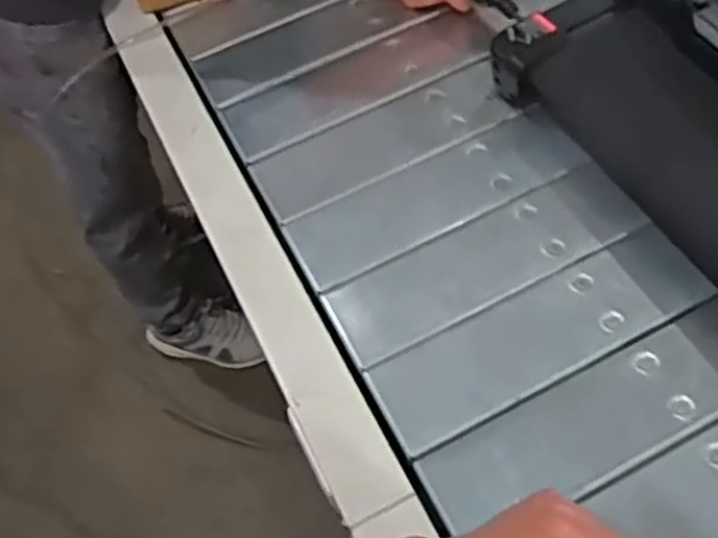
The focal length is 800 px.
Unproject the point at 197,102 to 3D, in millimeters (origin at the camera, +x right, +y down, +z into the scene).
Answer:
(-191, -200, 990)

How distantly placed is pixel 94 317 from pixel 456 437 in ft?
4.145

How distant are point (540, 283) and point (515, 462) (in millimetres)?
186

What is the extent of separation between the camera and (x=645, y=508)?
62.9cm

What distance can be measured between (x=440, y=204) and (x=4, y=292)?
4.064ft

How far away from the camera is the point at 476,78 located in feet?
3.119

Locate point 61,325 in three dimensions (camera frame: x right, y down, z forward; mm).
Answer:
(-633, 124, 1771)

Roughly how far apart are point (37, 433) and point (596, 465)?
4.536 feet

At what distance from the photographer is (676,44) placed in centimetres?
86.5

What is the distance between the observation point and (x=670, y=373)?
0.694m

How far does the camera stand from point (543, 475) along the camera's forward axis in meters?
0.664

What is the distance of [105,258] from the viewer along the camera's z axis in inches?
53.34

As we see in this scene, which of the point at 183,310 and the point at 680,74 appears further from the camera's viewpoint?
the point at 183,310

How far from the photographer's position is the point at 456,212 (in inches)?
33.14

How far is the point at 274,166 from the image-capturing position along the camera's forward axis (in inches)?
36.70

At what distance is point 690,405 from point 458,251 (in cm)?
27.1

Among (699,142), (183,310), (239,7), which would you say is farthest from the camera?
(183,310)

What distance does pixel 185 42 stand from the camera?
3.728ft

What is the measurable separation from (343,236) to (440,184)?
0.123 metres

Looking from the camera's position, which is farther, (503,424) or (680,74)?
(680,74)

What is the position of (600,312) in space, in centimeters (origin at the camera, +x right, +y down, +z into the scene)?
(23.2, 4.1, 74.2)

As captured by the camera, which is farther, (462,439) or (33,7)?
(33,7)

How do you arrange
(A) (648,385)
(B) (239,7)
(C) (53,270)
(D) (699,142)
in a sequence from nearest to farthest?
(A) (648,385) → (D) (699,142) → (B) (239,7) → (C) (53,270)
